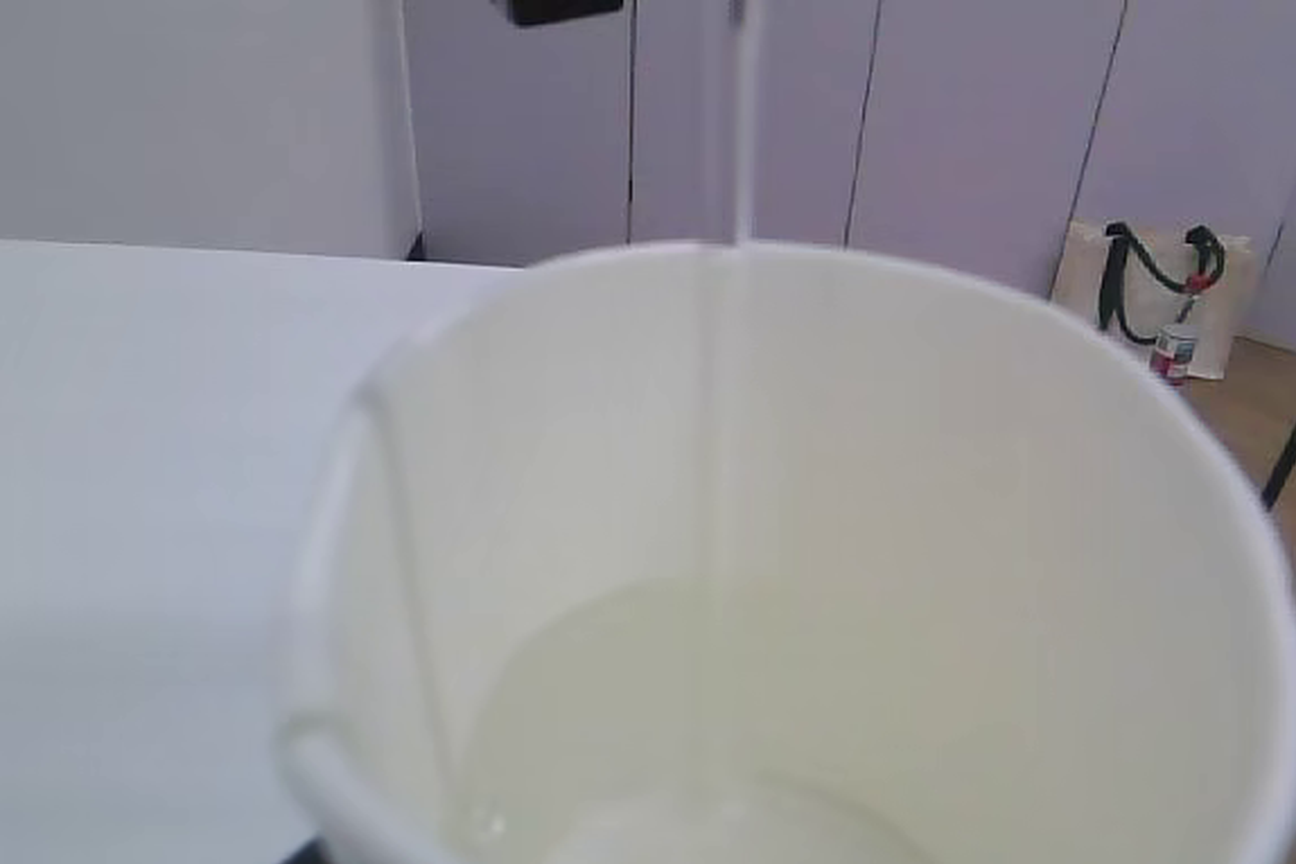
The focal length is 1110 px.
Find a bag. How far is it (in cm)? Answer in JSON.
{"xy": [1121, 276], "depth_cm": 178.2}
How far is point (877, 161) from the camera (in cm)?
164.3
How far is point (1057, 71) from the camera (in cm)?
159.5
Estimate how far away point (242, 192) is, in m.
1.026
